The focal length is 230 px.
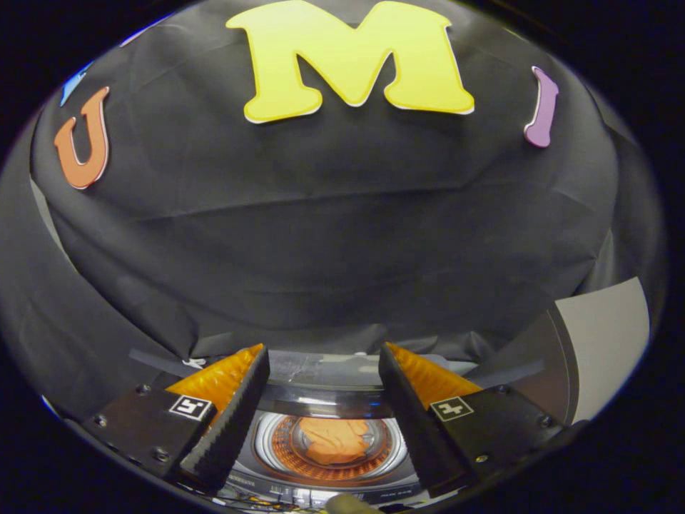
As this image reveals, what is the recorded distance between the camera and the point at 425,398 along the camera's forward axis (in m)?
0.081

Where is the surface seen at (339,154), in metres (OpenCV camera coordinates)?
(-0.003, -0.191, 0.339)

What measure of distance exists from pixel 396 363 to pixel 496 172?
47.1cm

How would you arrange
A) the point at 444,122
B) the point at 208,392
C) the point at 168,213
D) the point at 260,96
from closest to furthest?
1. the point at 208,392
2. the point at 260,96
3. the point at 444,122
4. the point at 168,213

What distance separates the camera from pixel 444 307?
72.5 centimetres

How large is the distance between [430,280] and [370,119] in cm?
49.0

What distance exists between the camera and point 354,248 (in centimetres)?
49.9

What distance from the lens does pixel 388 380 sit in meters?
0.122

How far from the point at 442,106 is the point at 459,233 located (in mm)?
326

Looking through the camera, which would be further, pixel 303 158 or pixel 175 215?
pixel 175 215

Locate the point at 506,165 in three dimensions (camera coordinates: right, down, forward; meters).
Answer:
(0.353, -0.221, 0.352)

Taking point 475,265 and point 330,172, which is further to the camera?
point 475,265

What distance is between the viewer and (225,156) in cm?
32.2

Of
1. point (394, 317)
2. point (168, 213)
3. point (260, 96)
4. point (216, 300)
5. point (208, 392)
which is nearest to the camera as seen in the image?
point (208, 392)

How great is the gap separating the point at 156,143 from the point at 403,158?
0.467 metres

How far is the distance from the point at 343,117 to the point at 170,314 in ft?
3.207

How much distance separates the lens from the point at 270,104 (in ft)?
0.845

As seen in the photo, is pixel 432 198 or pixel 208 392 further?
pixel 432 198

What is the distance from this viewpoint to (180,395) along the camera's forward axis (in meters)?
0.062

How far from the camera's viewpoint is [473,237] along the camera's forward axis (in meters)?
0.495

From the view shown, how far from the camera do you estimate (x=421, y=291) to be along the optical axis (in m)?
0.647

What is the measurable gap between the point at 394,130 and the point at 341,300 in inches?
20.49

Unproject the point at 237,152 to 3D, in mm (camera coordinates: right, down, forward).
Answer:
(-173, -204, 319)
